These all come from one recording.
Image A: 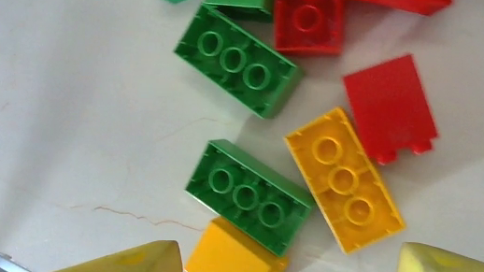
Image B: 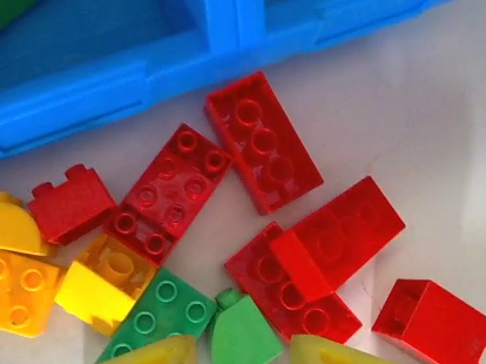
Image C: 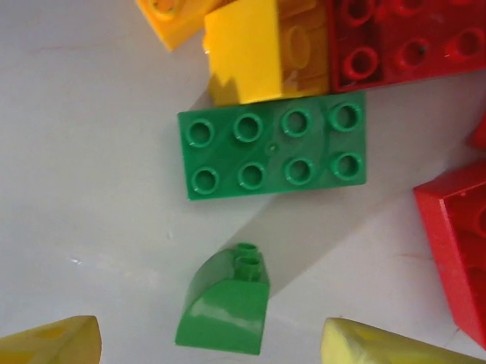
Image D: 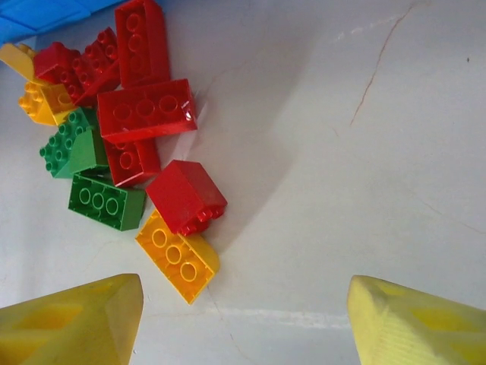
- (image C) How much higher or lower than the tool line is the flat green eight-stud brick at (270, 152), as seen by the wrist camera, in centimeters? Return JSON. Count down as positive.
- {"down_cm": -3.7}
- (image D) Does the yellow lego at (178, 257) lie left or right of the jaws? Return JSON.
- {"value": "left"}
